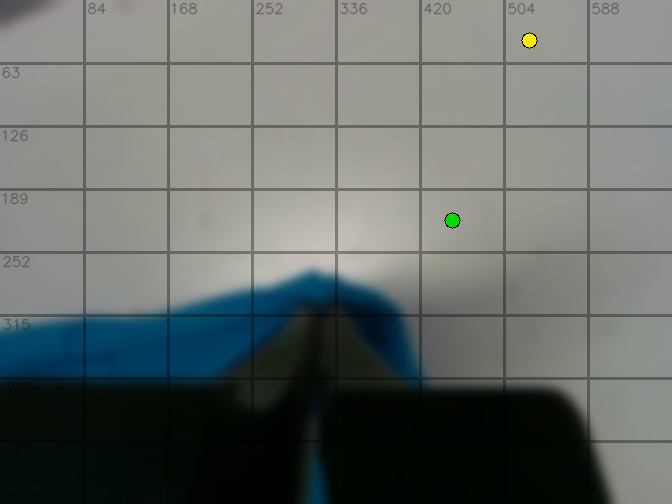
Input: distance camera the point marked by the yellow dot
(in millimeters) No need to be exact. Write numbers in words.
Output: two hundred sixty-seven millimetres
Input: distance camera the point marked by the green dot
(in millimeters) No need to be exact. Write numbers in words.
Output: two hundred sixty-two millimetres
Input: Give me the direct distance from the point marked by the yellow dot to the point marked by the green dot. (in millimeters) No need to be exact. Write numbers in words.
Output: one hundred twenty-two millimetres
